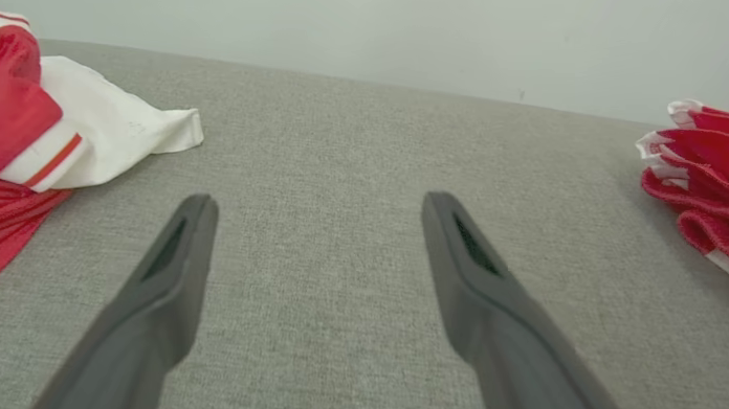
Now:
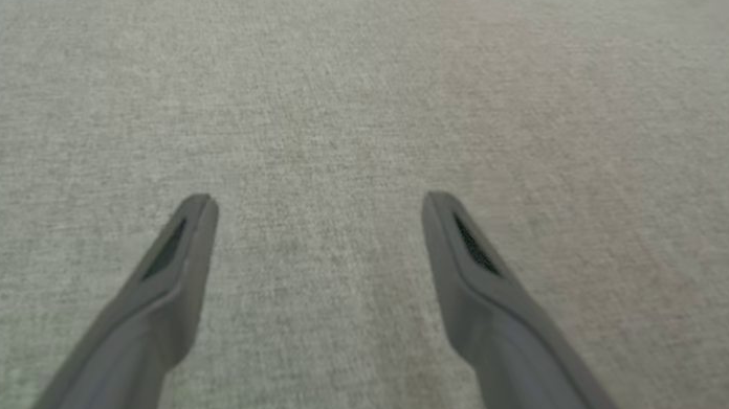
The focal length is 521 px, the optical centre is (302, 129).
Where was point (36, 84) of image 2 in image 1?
[305, 174]
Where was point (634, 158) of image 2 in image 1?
[680, 293]
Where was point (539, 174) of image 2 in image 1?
[611, 289]
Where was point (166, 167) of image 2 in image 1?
[385, 238]
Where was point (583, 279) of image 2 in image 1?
[628, 352]
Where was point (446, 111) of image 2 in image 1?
[555, 238]
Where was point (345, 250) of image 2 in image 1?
hidden
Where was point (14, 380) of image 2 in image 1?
[322, 326]
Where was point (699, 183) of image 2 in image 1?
[723, 318]
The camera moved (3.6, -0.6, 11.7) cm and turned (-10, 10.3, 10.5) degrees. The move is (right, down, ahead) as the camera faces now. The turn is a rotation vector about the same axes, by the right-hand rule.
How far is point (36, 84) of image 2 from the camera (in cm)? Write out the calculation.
Same point in image 1: (305, 174)
Lens distortion: small
Without the rotation = (305, 174) rotated by (10, -10.3, -10.5) degrees = (211, 90)
Shift in x = 211 - 36 = 175 px
Pixels from centre = 211 - 302 = -91 px
Depth = (focal length × move right - pixels from centre × move ahead) / shift = (521 × 3.6 - (-91) × 11.7) / 175 = (1875.6 - (-1064.7)) / 175 = 2940.3 / 175 = 16.8 cm
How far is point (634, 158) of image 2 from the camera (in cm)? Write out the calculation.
Same point in image 1: (680, 293)
Lens distortion: too large to triangulate
Depth by eye ≈ 16.1 cm
